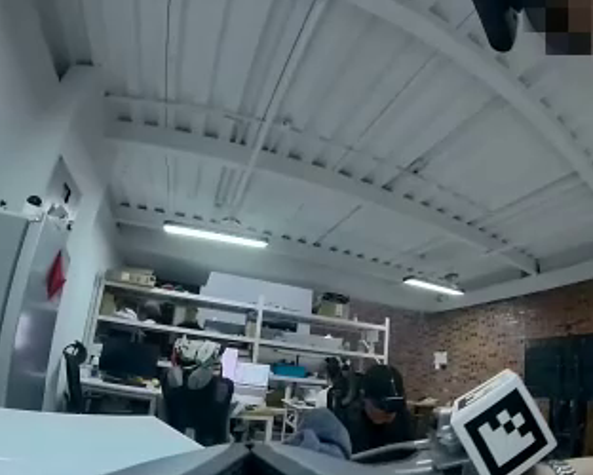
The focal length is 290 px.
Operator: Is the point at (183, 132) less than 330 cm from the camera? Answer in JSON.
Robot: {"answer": true}
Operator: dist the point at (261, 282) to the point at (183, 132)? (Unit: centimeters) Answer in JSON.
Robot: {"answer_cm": 238.7}
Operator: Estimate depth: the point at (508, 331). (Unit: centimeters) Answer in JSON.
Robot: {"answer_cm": 375.3}
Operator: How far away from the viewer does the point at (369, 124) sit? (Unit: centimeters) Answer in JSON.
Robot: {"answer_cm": 220.4}
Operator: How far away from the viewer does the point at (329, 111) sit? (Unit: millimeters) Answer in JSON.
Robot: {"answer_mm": 2125}
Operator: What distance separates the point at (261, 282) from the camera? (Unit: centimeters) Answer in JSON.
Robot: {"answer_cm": 406.3}
